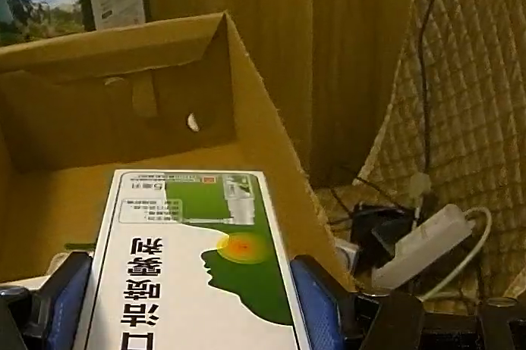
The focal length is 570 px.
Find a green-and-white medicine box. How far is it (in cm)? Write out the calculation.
Location: (190, 319)
Edge pixels: (85, 296), (296, 295)
Apparent size = √((296 − 85)² + (296 − 295)²) = 211 px
Actual size ≈ 4.5 cm
Distance from the camera = focal length × actual size / apparent size = 570 × 4.5 / 211 = 12.2 cm
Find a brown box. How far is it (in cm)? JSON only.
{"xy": [13, 175], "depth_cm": 49.8}
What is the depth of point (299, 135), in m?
1.003
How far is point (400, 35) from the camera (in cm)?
95.2
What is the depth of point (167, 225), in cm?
13.8
